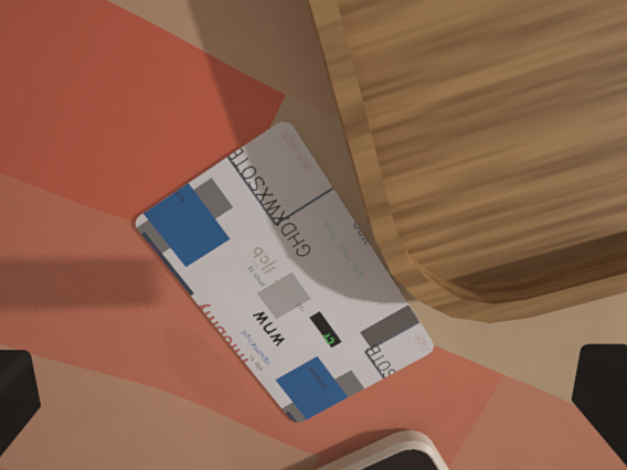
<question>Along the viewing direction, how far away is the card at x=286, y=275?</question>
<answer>0.150 m</answer>
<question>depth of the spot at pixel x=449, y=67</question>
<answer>0.129 m</answer>
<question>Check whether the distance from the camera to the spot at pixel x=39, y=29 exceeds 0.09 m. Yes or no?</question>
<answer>yes</answer>
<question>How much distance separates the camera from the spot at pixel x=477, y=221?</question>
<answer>0.143 m</answer>
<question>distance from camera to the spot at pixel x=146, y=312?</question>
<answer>0.154 m</answer>
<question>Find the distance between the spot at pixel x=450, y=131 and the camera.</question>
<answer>0.135 m</answer>
